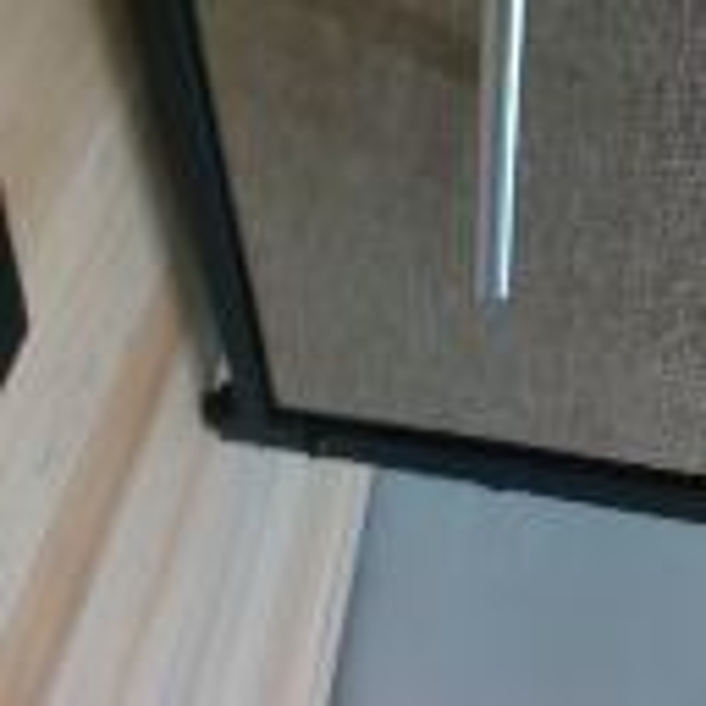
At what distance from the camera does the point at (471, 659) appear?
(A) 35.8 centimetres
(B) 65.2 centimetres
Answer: B
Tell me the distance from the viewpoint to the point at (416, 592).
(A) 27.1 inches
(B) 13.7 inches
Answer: A
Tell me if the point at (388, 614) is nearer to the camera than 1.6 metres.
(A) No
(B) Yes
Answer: B
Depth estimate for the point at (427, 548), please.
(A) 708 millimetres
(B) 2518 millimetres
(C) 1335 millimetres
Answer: A
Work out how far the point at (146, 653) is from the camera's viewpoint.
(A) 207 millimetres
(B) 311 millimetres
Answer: B
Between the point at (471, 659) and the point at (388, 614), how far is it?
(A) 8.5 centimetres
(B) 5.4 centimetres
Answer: A
